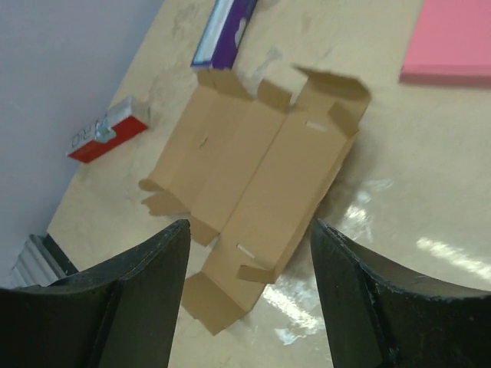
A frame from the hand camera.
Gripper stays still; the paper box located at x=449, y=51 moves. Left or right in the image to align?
left
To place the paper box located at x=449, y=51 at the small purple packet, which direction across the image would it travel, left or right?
left
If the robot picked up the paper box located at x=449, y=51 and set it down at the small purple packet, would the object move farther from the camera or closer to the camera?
farther
